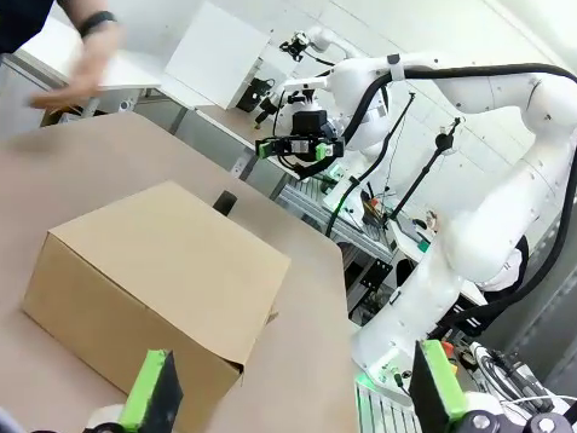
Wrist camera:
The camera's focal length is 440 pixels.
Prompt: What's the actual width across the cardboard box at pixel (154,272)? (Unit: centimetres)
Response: 17.9 cm.

